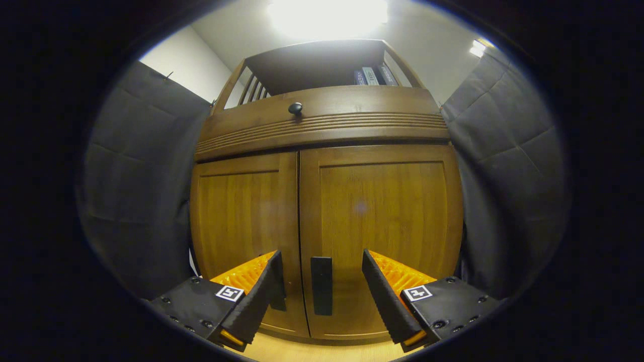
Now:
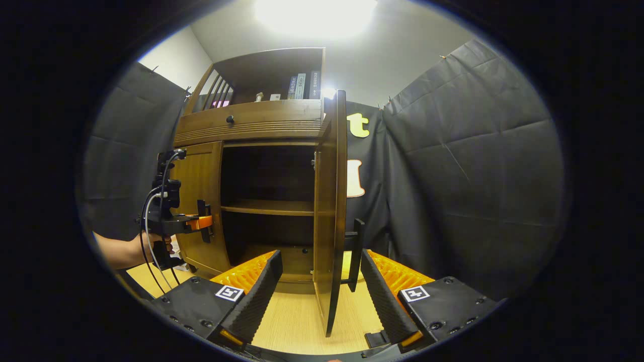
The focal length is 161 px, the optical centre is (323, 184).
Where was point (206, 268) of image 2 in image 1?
hidden
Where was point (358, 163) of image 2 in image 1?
hidden
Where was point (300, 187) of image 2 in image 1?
hidden
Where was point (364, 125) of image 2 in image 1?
hidden
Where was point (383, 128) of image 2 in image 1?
hidden
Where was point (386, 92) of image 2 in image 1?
hidden
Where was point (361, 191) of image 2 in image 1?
hidden
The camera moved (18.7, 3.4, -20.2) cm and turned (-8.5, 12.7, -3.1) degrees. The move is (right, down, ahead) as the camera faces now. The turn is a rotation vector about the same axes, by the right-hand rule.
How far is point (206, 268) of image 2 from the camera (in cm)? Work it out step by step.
In image 1: hidden, so can't triangulate
Estimated depth ≈ 47.2 cm
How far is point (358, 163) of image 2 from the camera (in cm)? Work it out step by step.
In image 1: hidden, so can't triangulate
Estimated depth ≈ 126.1 cm
